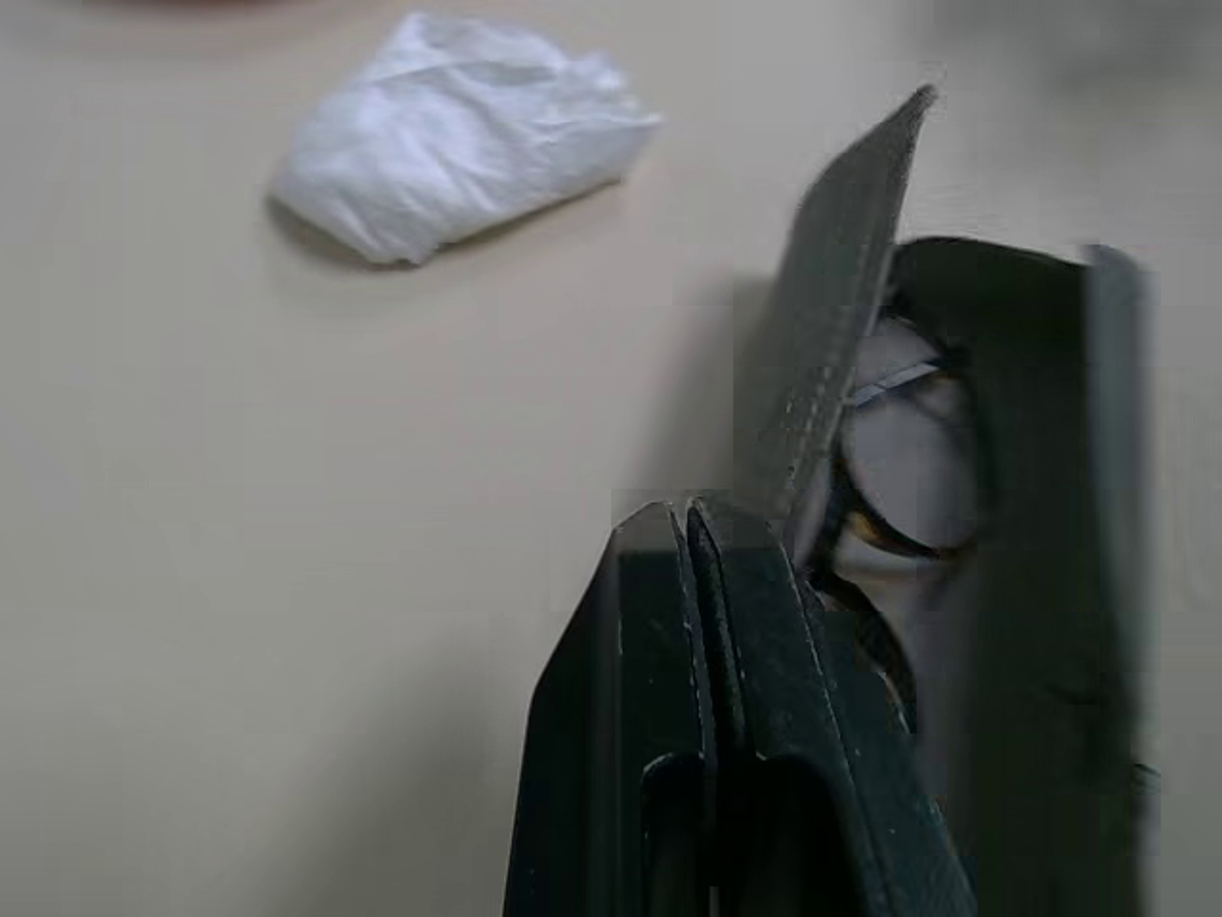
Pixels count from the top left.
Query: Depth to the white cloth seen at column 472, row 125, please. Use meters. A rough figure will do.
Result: around 0.19m
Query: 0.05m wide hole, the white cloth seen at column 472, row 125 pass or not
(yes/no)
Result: no
